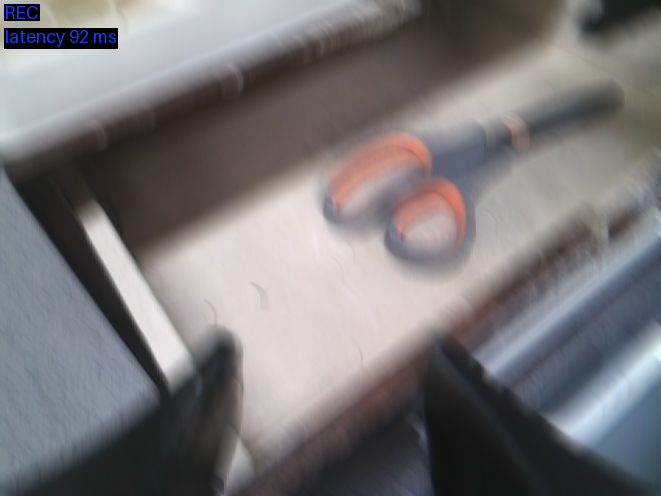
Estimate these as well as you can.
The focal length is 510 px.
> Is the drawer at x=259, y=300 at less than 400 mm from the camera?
Yes.
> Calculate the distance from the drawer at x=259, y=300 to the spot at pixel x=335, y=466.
~110 mm.
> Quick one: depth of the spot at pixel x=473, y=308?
~148 mm.
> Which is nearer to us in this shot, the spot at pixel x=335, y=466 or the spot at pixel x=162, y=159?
The spot at pixel x=335, y=466.
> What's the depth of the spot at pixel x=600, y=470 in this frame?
~67 mm.
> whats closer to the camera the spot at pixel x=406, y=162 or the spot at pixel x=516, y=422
The spot at pixel x=516, y=422.
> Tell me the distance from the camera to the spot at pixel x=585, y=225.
~166 mm.
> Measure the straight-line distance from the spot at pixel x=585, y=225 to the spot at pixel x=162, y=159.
~229 mm.
